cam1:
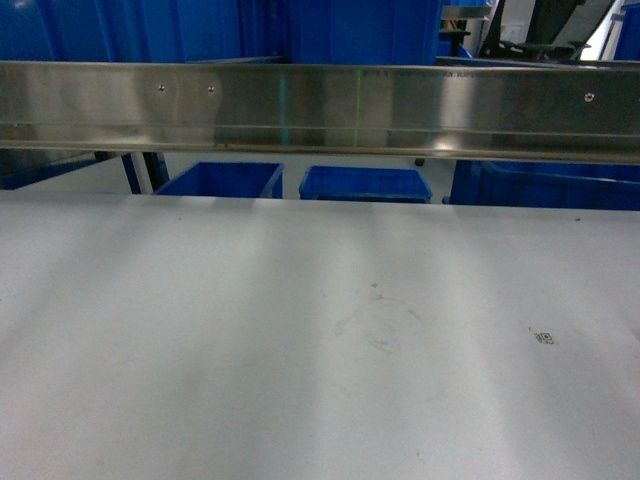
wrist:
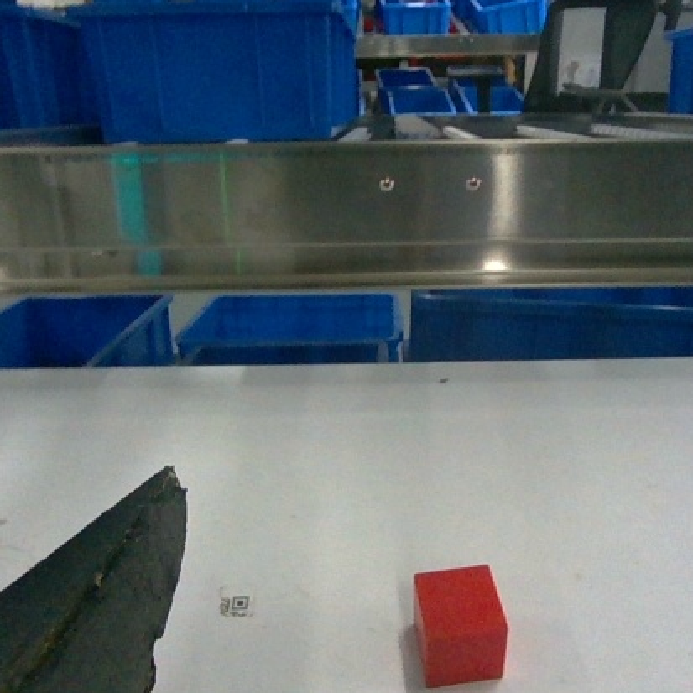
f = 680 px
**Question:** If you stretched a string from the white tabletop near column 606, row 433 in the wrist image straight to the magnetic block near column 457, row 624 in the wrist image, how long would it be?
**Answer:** 222 mm

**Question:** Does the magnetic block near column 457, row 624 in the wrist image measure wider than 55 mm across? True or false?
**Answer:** false

